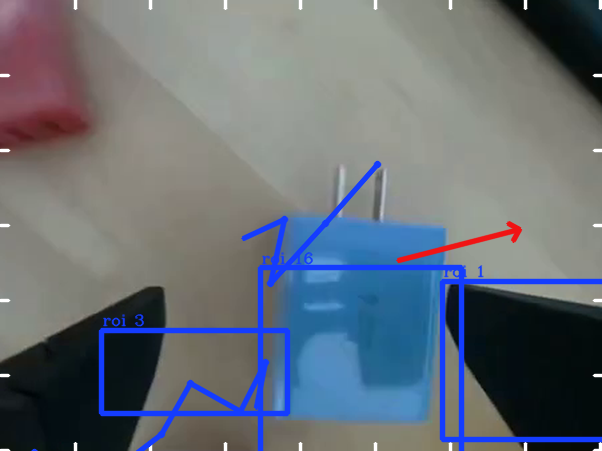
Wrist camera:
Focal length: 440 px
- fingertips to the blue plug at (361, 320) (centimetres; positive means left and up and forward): [-1.4, -0.7, 0.3]
